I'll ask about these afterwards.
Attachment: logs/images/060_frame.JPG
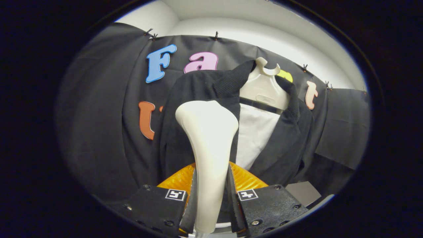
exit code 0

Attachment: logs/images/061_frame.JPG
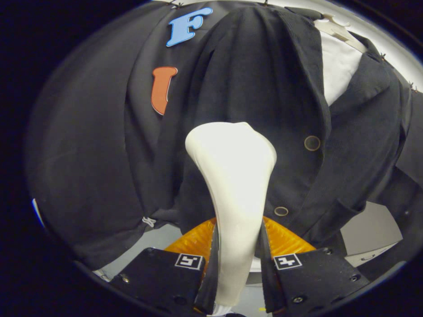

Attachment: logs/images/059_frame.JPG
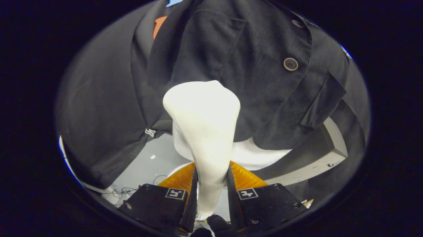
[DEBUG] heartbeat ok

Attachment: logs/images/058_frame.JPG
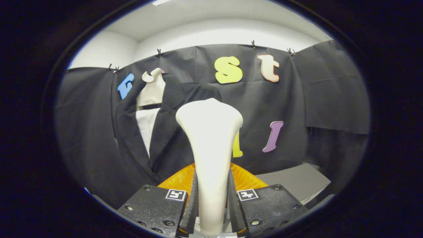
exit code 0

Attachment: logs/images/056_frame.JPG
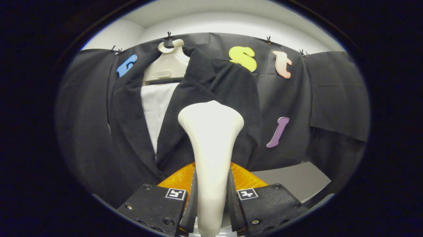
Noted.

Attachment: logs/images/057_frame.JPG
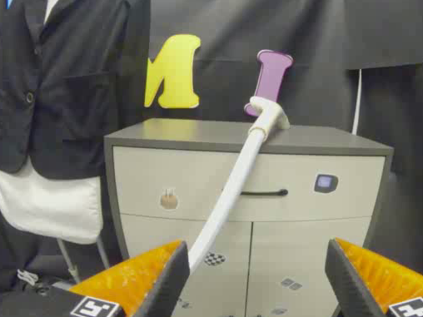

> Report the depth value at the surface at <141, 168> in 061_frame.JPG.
Roughly 92.2 centimetres from the viewpoint.
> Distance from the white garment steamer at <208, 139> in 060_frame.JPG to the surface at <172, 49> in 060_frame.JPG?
Somewhere around 80.2 centimetres.
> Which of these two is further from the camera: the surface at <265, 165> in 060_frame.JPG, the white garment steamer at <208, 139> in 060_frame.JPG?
The farther one is the surface at <265, 165> in 060_frame.JPG.
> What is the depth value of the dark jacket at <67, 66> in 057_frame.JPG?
I'd say 51.1 centimetres.
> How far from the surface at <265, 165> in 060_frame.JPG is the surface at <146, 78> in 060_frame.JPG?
Best guess: 88.3 centimetres.
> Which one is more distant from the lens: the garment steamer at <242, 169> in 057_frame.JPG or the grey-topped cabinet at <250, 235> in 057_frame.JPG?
The grey-topped cabinet.
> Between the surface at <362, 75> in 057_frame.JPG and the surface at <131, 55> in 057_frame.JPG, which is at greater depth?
That would be the surface at <362, 75> in 057_frame.JPG.
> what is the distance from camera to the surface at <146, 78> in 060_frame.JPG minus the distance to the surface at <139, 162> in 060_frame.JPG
Something like -10.6 centimetres.
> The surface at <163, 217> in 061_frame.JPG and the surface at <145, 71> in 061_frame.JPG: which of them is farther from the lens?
The surface at <163, 217> in 061_frame.JPG is the more distant one.
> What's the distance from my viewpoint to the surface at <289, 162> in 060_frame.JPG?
The surface at <289, 162> in 060_frame.JPG sits about 18.7 centimetres away.
